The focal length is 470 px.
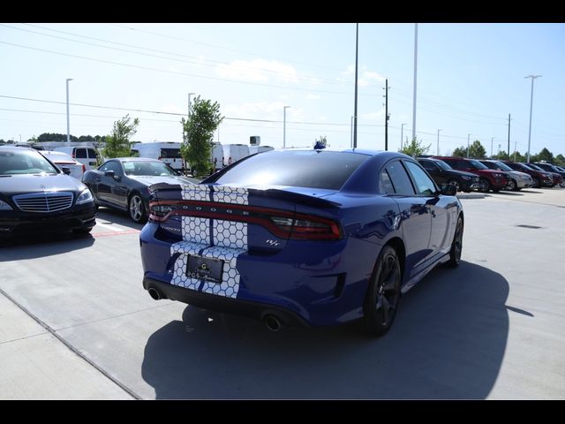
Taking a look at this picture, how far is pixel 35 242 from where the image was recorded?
735 centimetres

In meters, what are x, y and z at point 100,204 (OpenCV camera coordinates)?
(-4.26, -0.18, 10.99)

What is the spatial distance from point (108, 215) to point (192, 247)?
8.23 metres

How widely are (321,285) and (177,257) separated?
1098 mm

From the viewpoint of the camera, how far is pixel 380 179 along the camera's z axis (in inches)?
159

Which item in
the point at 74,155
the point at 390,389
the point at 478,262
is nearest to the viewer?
the point at 390,389

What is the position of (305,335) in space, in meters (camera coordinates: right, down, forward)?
(0.18, 0.99, 3.80)

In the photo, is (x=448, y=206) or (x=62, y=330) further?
(x=448, y=206)

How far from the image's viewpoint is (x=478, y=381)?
3047 mm

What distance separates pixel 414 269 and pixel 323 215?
68.3 inches

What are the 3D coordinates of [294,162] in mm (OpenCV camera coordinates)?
(106, -435, 4180)

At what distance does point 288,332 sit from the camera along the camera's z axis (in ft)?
12.6

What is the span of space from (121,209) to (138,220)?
861mm

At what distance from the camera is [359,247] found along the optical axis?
3244 mm

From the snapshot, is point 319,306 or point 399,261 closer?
point 319,306

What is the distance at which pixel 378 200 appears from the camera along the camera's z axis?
370 centimetres

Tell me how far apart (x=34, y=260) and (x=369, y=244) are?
478 cm

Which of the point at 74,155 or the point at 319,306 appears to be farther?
the point at 74,155

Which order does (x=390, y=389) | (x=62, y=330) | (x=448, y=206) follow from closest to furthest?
1. (x=390, y=389)
2. (x=62, y=330)
3. (x=448, y=206)

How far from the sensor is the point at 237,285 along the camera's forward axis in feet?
10.2

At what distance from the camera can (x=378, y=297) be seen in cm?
359

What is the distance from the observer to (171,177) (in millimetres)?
10375

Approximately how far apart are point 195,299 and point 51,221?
476cm
